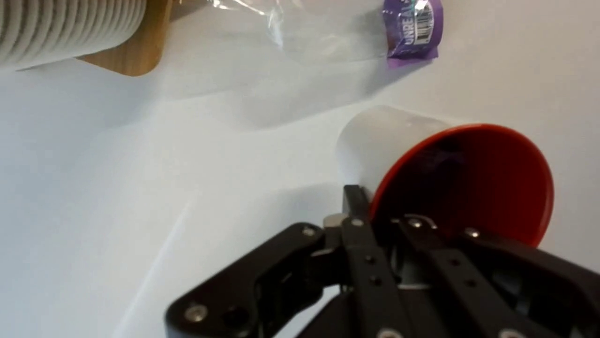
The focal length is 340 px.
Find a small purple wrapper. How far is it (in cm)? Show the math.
Location: (415, 30)
Edges: (386, 29), (443, 29)
Apparent size = 443 - 386 = 57 px
Physical size ≈ 4.2 cm
Depth = focal length * physical size / apparent size = 340 * 4.2 / 57 = 25.1 cm
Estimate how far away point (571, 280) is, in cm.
9.5
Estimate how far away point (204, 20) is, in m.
0.273
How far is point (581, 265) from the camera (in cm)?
38.1
